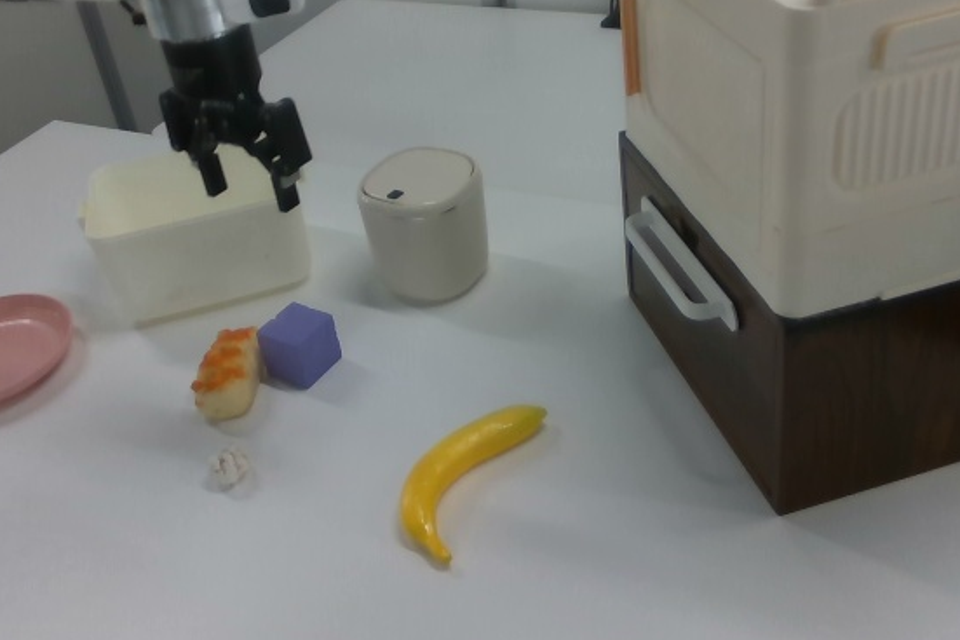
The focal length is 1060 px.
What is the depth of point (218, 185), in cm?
99.0
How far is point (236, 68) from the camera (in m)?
0.877
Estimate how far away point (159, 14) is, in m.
0.843
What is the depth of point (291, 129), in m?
0.895
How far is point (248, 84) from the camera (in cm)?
89.0
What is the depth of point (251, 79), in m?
0.893
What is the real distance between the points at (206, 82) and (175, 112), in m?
0.090
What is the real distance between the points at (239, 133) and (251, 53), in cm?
6.9
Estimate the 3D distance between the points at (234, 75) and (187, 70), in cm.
3.8
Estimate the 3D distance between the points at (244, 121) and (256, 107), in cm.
1.8
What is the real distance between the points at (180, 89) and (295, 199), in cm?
13.5
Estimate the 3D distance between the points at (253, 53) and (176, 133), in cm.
12.3
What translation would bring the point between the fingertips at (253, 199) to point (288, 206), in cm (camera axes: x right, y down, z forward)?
3.8, 0.8, -3.5
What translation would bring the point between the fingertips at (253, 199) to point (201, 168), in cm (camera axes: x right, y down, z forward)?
-4.8, -2.9, 0.1
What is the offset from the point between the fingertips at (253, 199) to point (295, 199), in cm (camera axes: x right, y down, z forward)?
4.4, 0.1, -3.6
